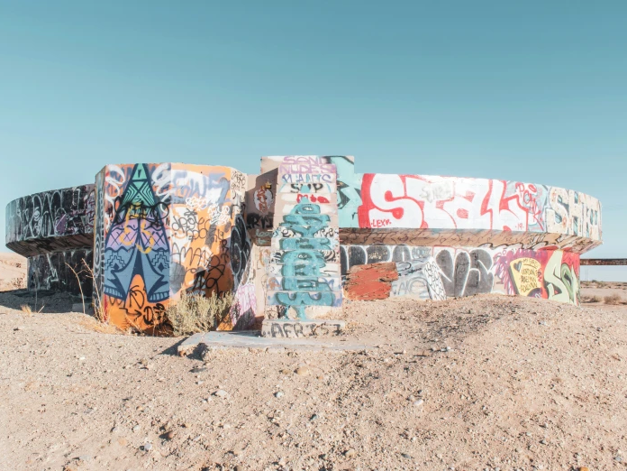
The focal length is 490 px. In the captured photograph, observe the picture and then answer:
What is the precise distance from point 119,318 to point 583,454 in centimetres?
735

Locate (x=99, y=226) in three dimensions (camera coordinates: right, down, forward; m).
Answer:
(-4.07, -0.18, 9.24)

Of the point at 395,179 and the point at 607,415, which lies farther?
the point at 395,179

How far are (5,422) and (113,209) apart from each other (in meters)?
5.06

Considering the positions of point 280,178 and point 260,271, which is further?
point 260,271

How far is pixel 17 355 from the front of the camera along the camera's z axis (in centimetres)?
608

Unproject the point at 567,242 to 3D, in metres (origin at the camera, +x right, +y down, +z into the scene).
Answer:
(6.60, 0.18, 12.99)

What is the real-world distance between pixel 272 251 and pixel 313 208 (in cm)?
116

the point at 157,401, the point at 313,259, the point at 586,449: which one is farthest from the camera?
the point at 313,259

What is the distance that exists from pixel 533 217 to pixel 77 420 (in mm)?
10488

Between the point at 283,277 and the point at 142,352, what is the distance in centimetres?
225

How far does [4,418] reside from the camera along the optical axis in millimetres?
4542

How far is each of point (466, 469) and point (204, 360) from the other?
2.94 m

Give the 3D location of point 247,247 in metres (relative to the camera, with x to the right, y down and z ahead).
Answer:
(-1.38, 0.25, 10.18)

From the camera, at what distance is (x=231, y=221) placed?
9441mm

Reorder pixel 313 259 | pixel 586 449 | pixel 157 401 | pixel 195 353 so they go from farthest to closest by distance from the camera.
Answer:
pixel 313 259 → pixel 195 353 → pixel 157 401 → pixel 586 449

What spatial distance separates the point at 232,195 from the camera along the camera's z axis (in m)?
9.50

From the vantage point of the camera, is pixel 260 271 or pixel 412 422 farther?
pixel 260 271

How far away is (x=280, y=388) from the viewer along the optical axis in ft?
15.4

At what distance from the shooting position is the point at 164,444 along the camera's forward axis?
13.0 feet

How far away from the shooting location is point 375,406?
4.30 metres

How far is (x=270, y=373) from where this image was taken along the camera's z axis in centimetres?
501

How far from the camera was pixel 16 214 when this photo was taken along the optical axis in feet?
46.9
